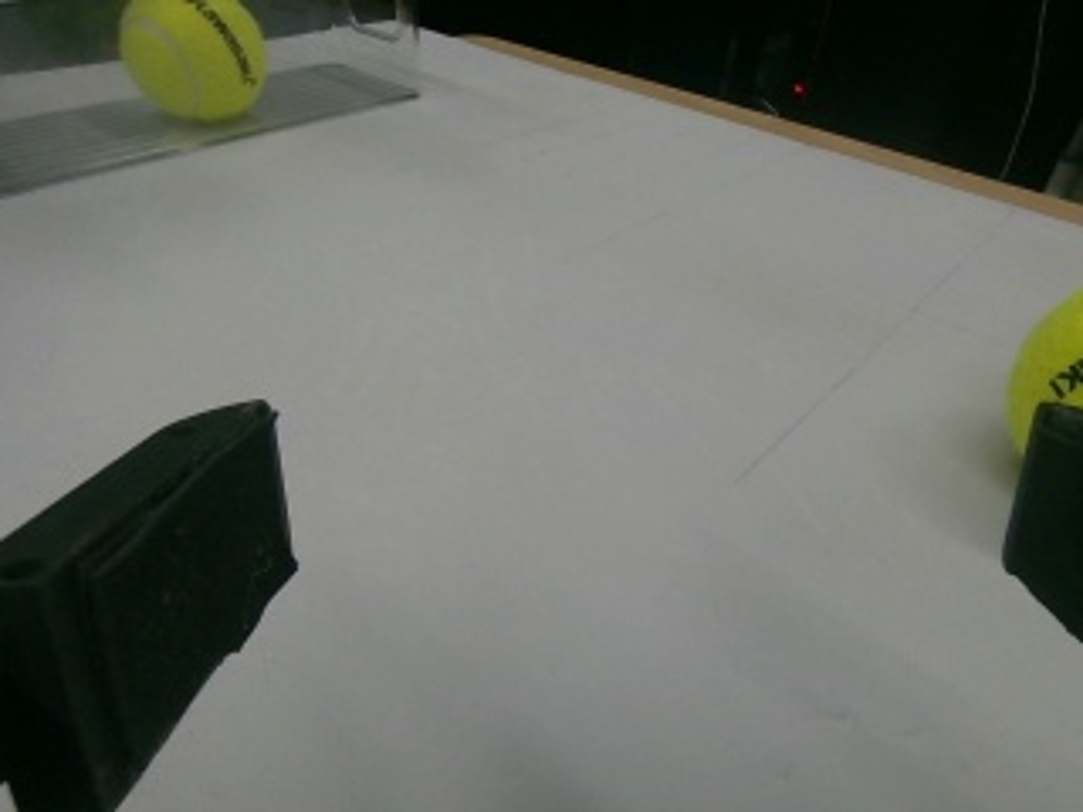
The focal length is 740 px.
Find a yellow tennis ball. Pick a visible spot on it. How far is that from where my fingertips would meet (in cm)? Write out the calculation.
Where the fingertips would meet: at (642, 449), depth ~ 11.2 cm
Yellow tennis ball: at (191, 55), depth ~ 34.1 cm
Forward = object depth - fingertip depth = 34.1 - 11.2 = 22.9 cm
Right of the fingertips ~ -19.2 cm
Down from the fingertips ~ -17.0 cm
Distance = sqrt(forward**2 + right**2 + down**2) = sqrt(22.9**2 + (-19.2)**2 + (-17.0)**2) = 34.4 cm
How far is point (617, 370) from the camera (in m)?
0.239
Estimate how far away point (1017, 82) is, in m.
1.354
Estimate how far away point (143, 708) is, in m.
0.061
